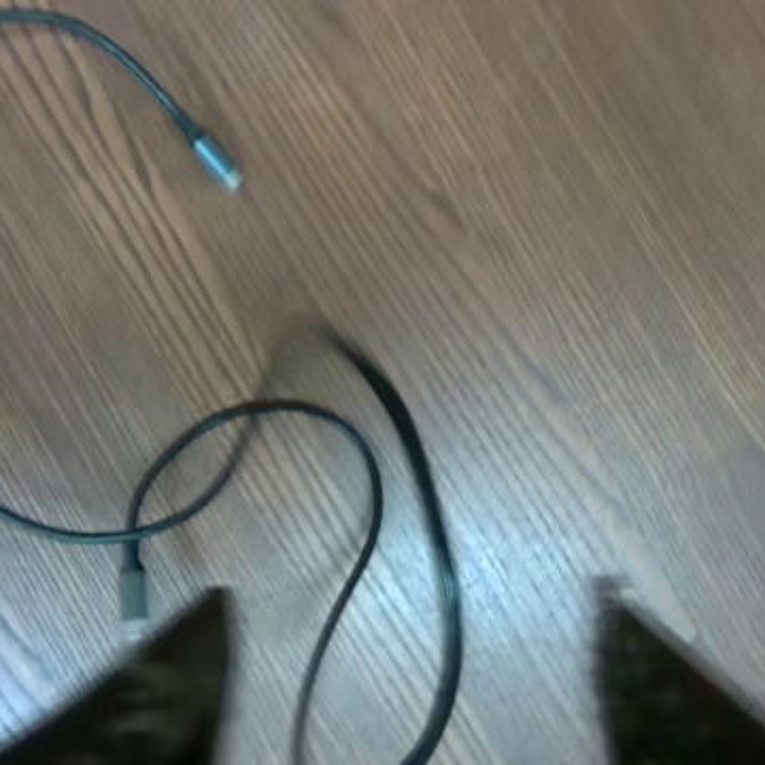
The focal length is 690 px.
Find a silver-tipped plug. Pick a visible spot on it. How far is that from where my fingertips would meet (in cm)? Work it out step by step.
Where the fingertips would meet: at (418, 628), depth ≈ 9.5 cm
Silver-tipped plug: at (217, 160), depth ≈ 33.9 cm
Ahead = object depth - fingertip depth = 33.9 - 9.5 = 24.4 cm
Right of the fingertips ≈ -10.1 cm
Down from the fingertips ≈ -14.4 cm
Total distance = sqrt(ahead^2 + right^2 + down^2) = sqrt(24.4^2 + (-10.1)^2 + (-14.4)^2) = 30.1 cm
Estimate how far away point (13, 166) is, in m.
0.332
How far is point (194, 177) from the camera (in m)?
0.343
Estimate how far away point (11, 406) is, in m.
0.328
